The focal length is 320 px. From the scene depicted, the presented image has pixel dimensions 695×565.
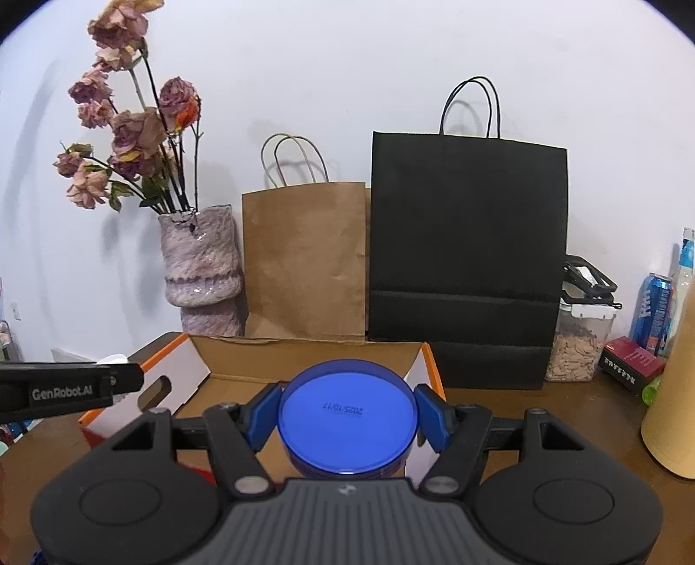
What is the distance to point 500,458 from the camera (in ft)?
0.89

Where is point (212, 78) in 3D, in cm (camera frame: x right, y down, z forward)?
(-25.2, -43.7, 44.0)

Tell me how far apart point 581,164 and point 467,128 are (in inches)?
7.94

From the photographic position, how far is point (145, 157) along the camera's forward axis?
12.76 inches

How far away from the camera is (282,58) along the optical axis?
1.349 ft

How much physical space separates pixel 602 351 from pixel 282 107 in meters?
0.66

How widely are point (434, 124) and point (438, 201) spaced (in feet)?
0.53

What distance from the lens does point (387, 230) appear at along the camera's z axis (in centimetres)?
38.0

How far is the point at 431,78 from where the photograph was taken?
38.6cm

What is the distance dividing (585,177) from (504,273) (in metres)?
0.26

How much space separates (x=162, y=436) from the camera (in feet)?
0.23

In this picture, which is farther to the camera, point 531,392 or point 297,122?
point 297,122

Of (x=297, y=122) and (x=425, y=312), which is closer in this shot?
(x=425, y=312)

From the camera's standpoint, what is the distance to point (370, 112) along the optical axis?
1.396 ft

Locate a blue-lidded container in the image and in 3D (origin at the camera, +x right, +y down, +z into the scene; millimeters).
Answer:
(346,430), at (-1, 46, 121)

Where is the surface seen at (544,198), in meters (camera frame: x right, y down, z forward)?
(0.236, -0.140, 0.320)

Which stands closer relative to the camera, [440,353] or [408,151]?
[408,151]

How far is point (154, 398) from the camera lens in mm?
319
